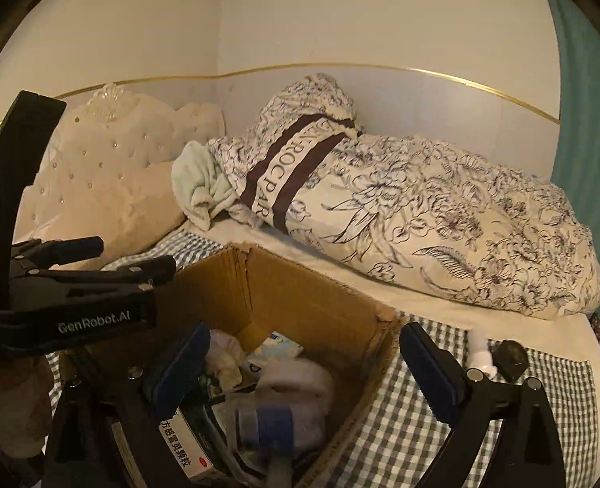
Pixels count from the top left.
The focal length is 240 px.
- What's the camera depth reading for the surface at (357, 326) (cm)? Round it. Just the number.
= 24
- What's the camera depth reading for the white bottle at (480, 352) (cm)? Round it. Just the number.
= 27
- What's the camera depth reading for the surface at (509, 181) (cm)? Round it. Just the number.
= 50
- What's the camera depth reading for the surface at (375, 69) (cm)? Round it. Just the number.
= 92
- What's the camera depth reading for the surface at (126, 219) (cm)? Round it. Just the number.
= 50
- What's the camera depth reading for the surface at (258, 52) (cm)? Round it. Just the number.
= 117
